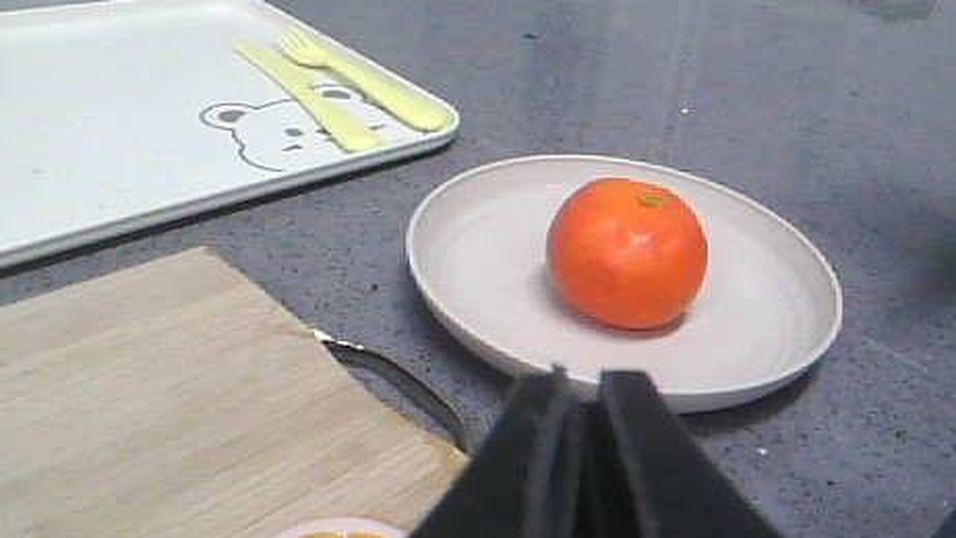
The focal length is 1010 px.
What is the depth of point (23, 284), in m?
0.423
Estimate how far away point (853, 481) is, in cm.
39.2
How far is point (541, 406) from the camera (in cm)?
11.3
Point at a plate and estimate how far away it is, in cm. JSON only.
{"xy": [760, 321], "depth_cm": 46.9}
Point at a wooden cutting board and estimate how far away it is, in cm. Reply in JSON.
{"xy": [131, 425], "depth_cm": 34.2}
